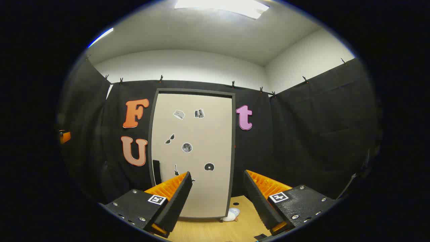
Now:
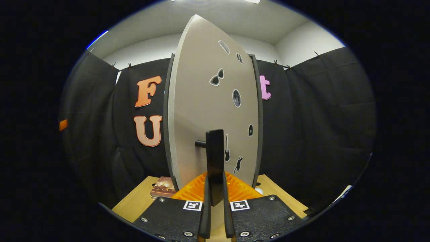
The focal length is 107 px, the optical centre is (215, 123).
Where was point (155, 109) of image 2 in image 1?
[141, 132]
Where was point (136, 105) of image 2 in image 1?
[124, 126]
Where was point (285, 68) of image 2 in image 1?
[269, 95]
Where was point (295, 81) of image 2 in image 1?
[278, 109]
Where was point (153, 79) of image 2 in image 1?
[141, 101]
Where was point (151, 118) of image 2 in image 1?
[137, 141]
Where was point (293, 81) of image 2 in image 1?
[276, 109]
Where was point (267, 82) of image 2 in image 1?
[249, 112]
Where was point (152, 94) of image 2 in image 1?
[139, 117]
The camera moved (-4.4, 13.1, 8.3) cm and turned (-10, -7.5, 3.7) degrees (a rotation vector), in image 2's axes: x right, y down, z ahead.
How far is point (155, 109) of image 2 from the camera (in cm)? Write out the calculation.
In image 1: (141, 132)
Lens distortion: too large to triangulate
Estimated depth: about 86.2 cm
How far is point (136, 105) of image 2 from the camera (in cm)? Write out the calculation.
In image 1: (124, 126)
Lens distortion: too large to triangulate
Estimated depth: about 83.5 cm
